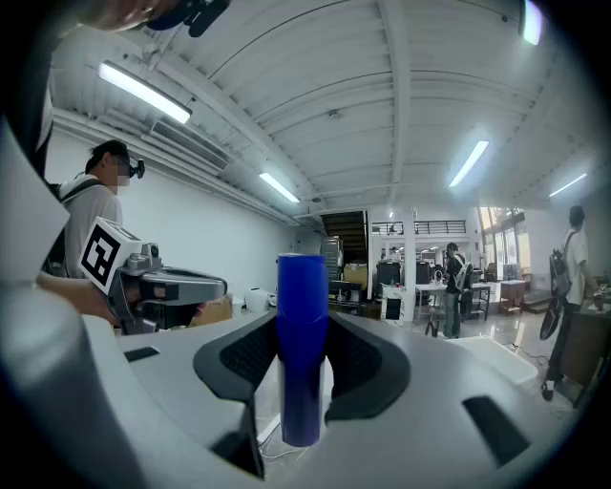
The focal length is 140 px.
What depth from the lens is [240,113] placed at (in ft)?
4.131

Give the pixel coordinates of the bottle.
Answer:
[304, 314]

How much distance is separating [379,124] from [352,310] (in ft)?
11.403

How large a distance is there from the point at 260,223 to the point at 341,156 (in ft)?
9.059

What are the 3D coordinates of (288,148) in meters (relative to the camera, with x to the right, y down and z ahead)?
(-0.274, -1.420, 1.994)

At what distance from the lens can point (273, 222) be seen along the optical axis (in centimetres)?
445.6

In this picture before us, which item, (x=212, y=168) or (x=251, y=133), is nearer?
(x=251, y=133)

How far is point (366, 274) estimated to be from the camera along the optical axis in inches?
129.52

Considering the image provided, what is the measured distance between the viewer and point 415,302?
2.823 m

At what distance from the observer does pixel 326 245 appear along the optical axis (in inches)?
159.88

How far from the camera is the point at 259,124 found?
152.3 cm

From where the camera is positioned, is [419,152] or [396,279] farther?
[396,279]

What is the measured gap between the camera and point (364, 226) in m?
4.367

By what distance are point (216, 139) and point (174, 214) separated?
1449 millimetres

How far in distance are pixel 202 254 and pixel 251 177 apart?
1864mm

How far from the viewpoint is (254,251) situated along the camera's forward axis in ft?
12.166

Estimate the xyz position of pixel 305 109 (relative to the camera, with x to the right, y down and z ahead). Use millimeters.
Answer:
(-7, -1506, 1315)

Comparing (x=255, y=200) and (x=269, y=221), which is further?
(x=269, y=221)
